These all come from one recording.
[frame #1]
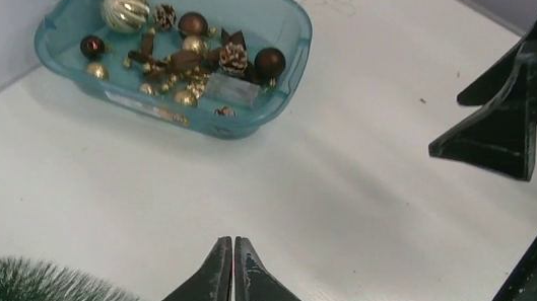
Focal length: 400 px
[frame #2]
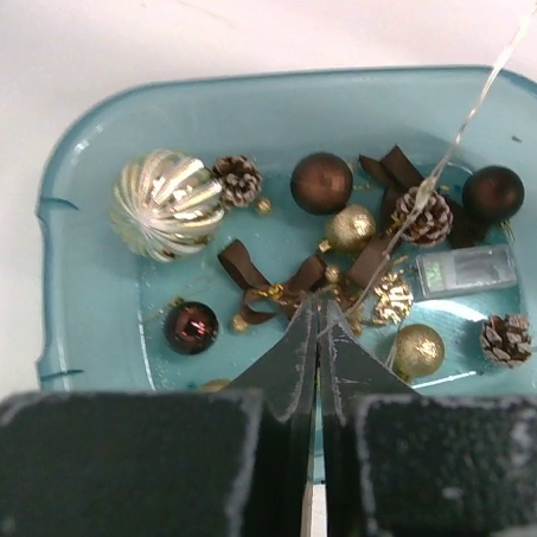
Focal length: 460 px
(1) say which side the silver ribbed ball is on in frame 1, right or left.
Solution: left
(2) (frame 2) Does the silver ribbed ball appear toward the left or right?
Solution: left
